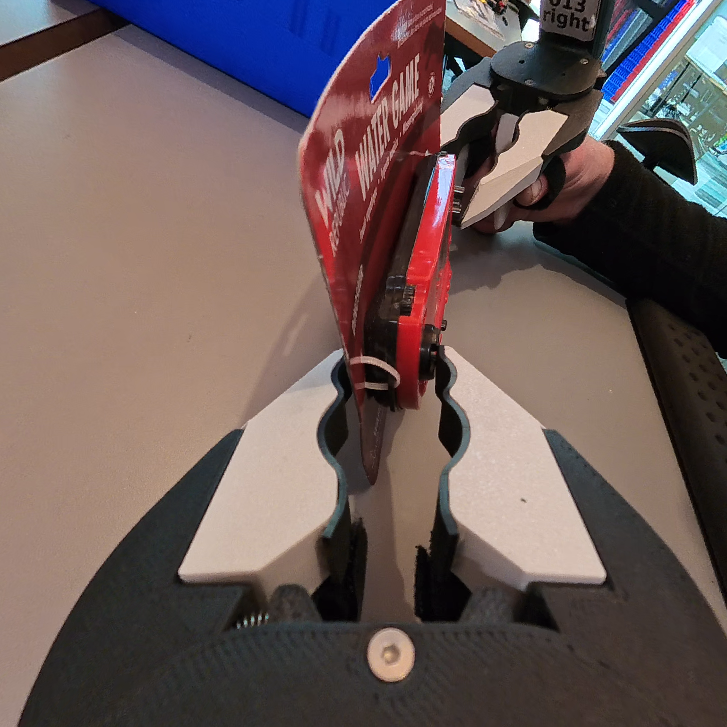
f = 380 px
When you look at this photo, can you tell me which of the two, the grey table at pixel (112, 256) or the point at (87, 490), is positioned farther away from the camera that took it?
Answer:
grey table at pixel (112, 256)
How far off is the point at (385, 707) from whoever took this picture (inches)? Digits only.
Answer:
1.6
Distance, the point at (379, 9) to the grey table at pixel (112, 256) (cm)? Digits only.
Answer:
24.4
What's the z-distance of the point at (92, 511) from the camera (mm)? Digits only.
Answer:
139
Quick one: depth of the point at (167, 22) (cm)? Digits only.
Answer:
32.0
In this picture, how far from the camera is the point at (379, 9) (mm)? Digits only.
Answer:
279
